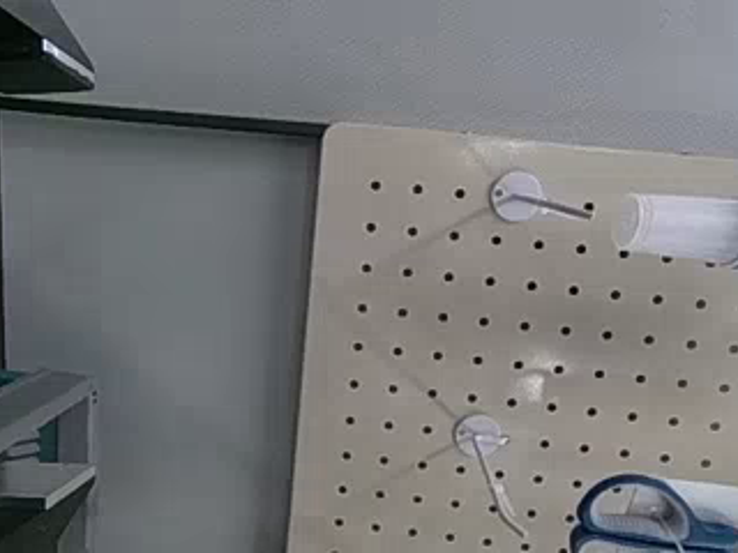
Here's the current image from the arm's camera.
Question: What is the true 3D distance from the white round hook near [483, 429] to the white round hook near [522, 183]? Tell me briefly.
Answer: It's about 17.9cm.

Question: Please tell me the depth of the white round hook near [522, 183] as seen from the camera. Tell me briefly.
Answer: Somewhere near 33.4cm.

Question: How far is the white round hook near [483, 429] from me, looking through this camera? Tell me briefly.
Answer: I'd estimate 36.6cm.

